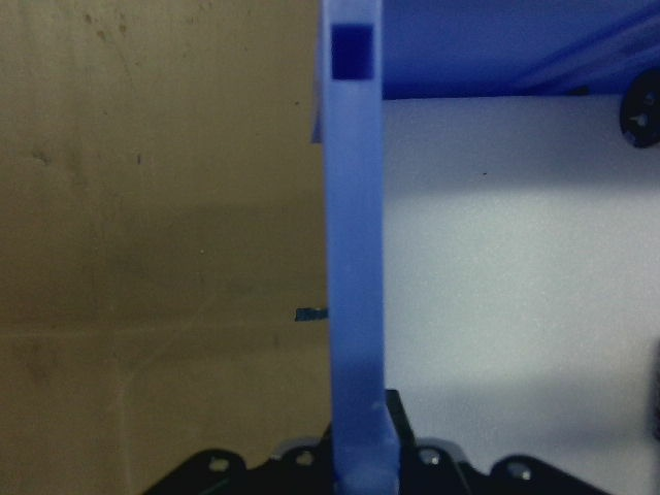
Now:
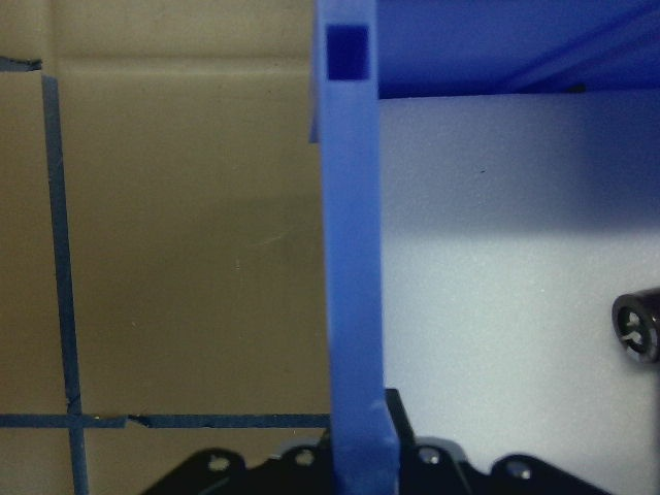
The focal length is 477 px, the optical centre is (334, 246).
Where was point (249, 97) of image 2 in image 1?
out of view
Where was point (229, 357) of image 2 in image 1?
out of view
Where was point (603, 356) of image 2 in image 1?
out of view
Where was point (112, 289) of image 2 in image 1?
out of view
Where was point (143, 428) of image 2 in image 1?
out of view
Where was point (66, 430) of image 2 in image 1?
out of view
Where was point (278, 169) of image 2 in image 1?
out of view
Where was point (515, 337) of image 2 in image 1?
out of view
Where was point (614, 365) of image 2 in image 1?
out of view
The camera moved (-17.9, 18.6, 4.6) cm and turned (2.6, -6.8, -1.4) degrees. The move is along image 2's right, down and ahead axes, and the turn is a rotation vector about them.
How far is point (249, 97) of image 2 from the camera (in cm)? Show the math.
Match in image 1: out of view, so can't triangulate
Depth ≈ 30.6 cm
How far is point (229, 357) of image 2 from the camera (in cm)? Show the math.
Match in image 1: out of view, so can't triangulate
Depth ≈ 32.6 cm
